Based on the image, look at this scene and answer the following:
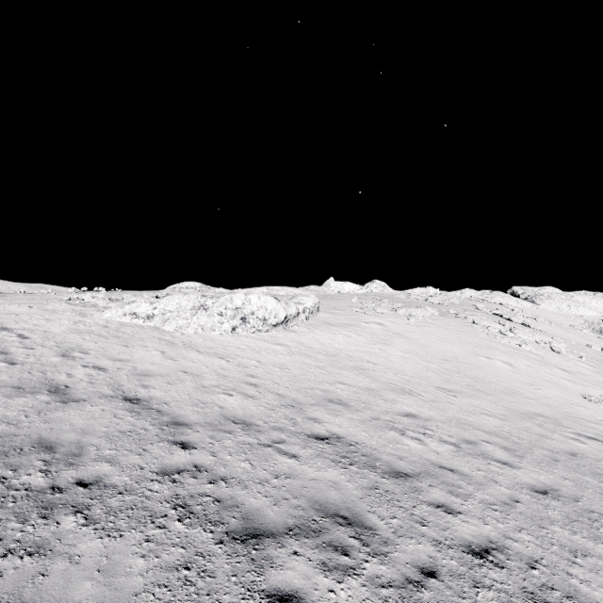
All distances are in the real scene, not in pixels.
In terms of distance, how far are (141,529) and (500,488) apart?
817 centimetres

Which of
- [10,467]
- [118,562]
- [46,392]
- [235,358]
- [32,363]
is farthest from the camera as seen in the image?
[235,358]

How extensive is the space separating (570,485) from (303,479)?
7889 mm

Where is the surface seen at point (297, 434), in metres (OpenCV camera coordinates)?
(-0.12, 3.75, 8.48)

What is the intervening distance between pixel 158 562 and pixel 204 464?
2.40 metres

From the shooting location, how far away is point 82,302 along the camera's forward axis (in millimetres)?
21938

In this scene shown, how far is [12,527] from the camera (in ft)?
13.7

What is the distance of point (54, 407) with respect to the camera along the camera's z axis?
789cm

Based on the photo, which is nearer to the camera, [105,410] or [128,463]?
[128,463]

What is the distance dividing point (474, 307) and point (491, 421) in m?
30.7

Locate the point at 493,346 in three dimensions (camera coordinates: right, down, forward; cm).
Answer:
(1489, 348, 2342)

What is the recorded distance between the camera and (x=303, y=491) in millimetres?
6055

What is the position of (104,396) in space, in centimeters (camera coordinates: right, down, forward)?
(-596, 286, 911)

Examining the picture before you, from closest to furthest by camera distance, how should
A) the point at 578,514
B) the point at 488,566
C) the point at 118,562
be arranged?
the point at 118,562, the point at 488,566, the point at 578,514

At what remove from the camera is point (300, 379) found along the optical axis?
13227mm

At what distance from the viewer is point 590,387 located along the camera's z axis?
18812mm

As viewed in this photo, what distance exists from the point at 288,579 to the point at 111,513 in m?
2.88

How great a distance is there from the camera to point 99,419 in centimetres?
759

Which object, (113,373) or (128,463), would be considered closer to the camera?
(128,463)

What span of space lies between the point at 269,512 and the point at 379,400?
7735 mm

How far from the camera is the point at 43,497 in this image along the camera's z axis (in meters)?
4.79

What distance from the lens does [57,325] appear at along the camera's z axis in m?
16.5

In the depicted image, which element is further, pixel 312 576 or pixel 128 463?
pixel 128 463
